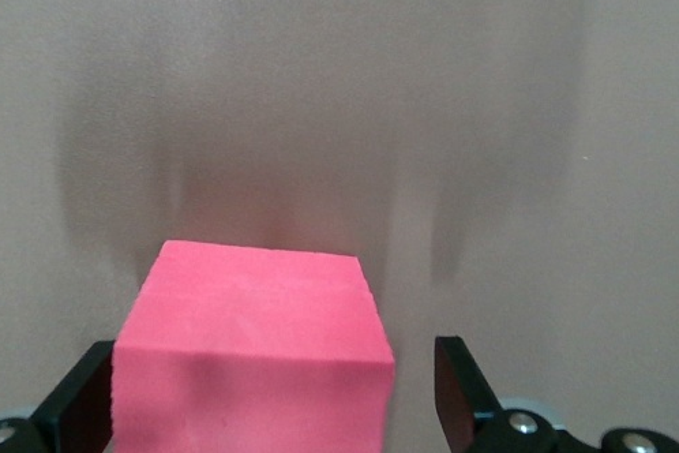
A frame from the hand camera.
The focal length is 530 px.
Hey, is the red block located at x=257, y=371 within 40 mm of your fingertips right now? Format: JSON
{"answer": false}
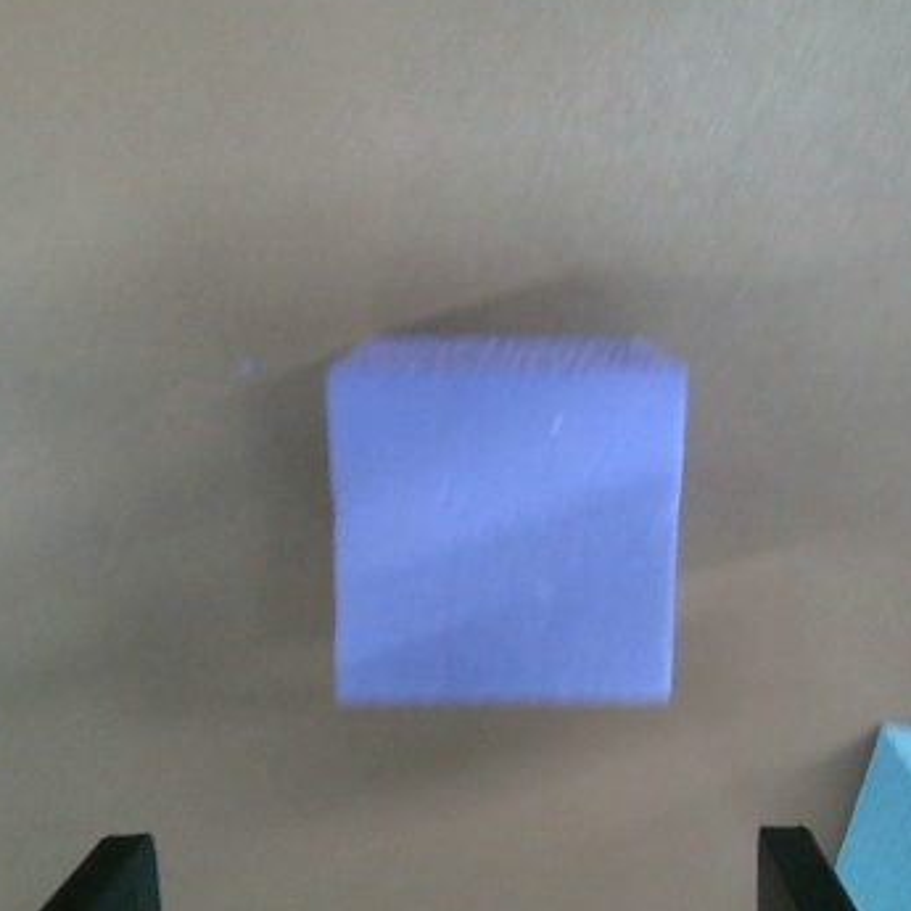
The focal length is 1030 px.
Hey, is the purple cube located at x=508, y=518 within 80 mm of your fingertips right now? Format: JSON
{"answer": true}
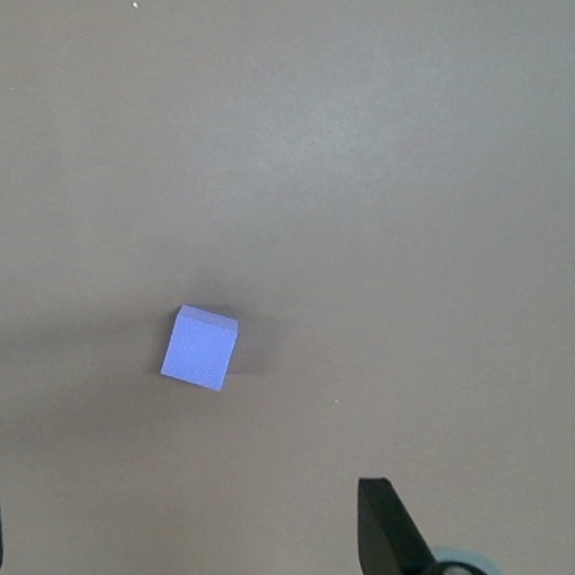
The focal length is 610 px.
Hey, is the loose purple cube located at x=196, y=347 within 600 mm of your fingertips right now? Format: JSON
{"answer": true}
